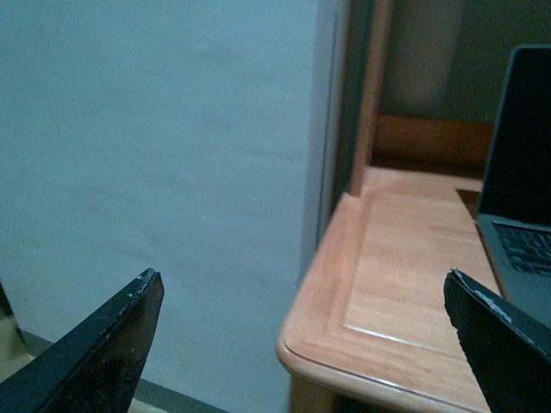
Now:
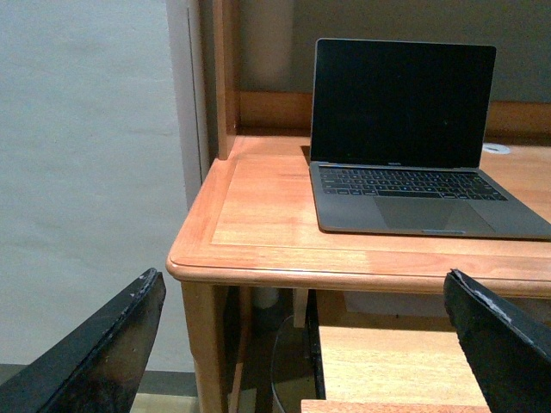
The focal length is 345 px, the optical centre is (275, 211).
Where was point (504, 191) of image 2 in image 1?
out of view
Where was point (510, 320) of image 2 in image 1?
on the gripper
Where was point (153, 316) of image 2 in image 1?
on the gripper
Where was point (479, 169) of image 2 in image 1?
out of view
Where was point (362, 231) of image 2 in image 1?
out of view
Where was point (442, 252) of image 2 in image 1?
out of view
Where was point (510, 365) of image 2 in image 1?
on the gripper
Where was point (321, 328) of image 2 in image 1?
out of view
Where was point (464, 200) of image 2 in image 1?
out of view
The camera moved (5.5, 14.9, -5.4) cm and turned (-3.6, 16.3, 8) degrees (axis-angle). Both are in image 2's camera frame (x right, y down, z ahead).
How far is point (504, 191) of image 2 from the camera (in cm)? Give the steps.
Same point in image 1: out of view, so can't triangulate
Depth ≈ 50.9 cm
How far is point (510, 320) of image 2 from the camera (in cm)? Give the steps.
Same point in image 1: it moves with the camera, so can't triangulate
Depth ≈ 7.6 cm
